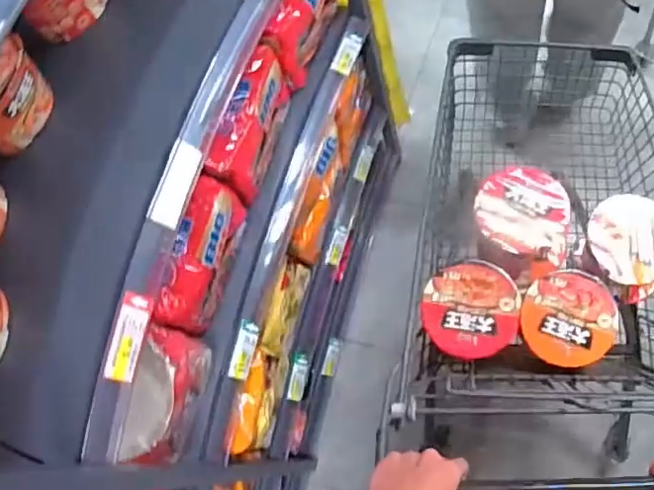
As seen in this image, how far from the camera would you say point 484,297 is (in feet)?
2.775

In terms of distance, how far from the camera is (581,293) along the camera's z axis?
2.684ft

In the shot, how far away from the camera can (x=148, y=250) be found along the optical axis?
646mm

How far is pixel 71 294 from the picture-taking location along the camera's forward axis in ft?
2.122

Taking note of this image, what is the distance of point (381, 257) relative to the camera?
5.416 ft

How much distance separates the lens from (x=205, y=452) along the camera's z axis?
0.876m

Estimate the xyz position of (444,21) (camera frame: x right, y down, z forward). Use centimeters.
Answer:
(34.3, -74.6, 188.6)

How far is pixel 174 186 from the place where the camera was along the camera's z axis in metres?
0.664

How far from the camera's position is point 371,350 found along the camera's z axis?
5.329 ft

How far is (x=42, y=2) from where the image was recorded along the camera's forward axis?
0.689 metres
